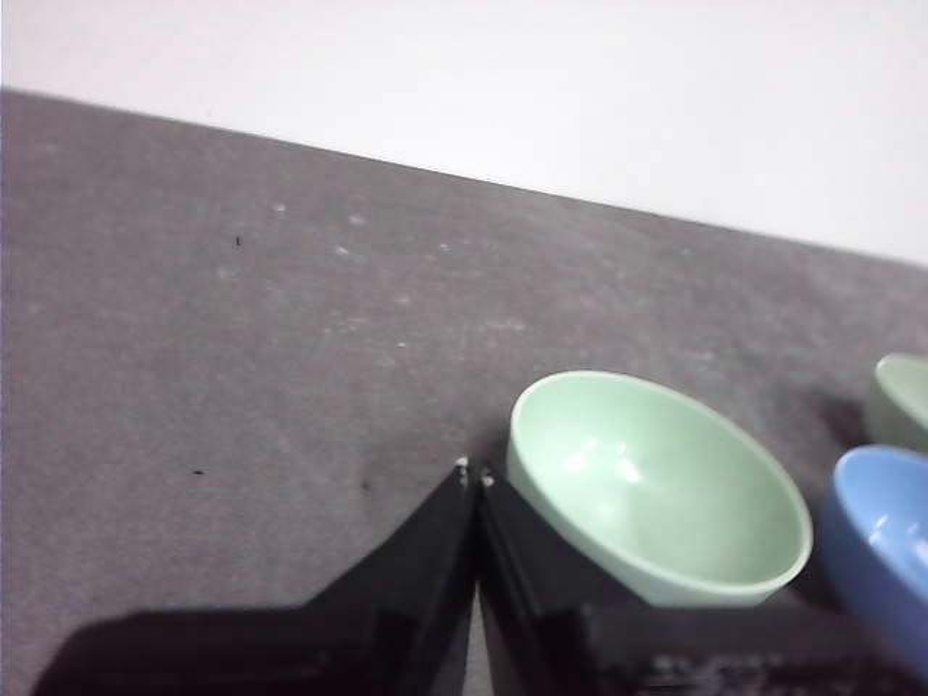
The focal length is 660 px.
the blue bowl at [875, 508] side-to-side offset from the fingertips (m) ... right by 0.23
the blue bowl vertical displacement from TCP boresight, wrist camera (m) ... down by 0.14
